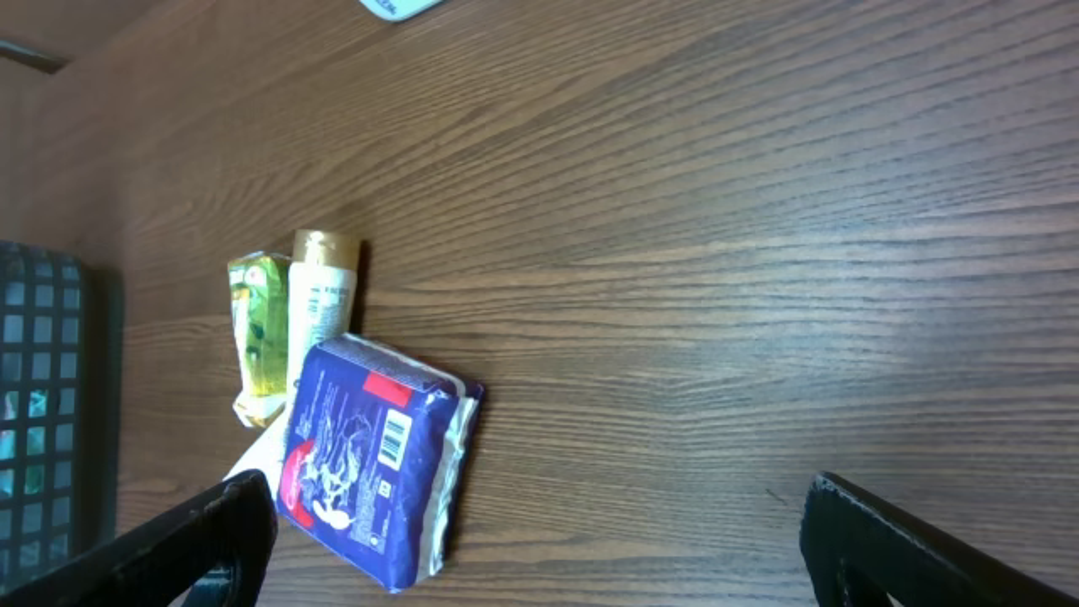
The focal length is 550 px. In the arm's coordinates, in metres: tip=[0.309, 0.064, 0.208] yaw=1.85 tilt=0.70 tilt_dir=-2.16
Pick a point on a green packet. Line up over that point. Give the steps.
Green packet: at (257, 270)
Where the gripper would land: (734, 399)
Error right in the image ≈ -0.345 m
Error up in the image ≈ 0.083 m
Image right, in the arm's axes = (cos(yaw), sin(yaw)) = (cos(1.85), sin(1.85)) = (-0.276, 0.961)
Image up, in the arm's axes = (-sin(yaw), cos(yaw)) = (-0.961, -0.276)
Move = error right · image right + error up · image up = -0.345 · (-0.276, 0.961) + 0.083 · (-0.961, -0.276) = (0.015, -0.354) m
New position = tip + move = (0.309, 0.064) + (0.015, -0.354) = (0.324, -0.290) m
Distance to move = √(0.015² + (-0.354)²) = 0.354 m
Already lined up (within 0.02 m)? 0.354 ≥ 0.02, so no
